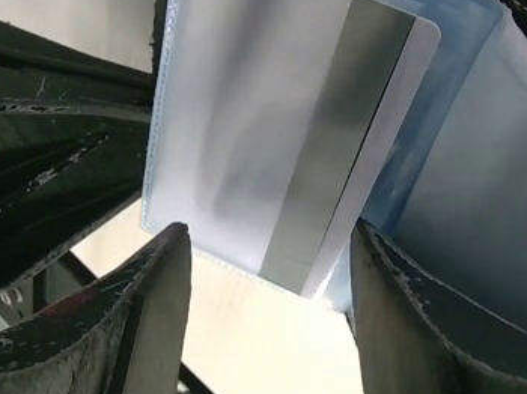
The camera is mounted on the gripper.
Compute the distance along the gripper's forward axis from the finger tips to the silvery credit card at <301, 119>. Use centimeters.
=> 1.2 cm
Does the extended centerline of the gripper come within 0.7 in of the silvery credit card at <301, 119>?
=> no
